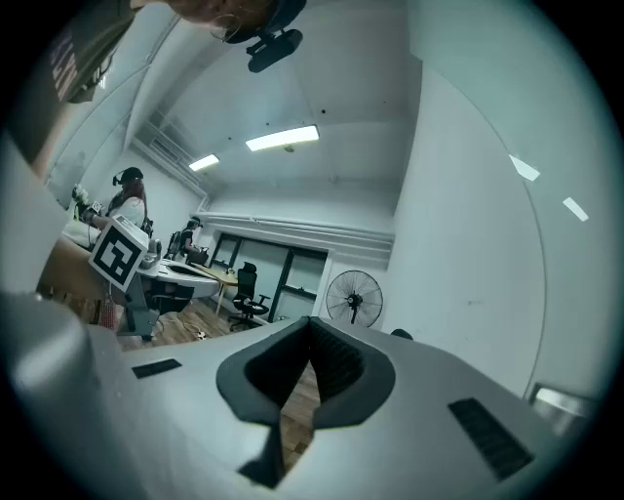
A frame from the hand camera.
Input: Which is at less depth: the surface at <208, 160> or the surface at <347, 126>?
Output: The surface at <347, 126>.
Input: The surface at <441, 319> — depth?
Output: About 0.41m.
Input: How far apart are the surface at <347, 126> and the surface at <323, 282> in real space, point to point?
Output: About 2.55m.
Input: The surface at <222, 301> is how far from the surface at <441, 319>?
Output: About 4.04m.
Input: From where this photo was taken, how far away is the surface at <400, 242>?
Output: About 1.57m.
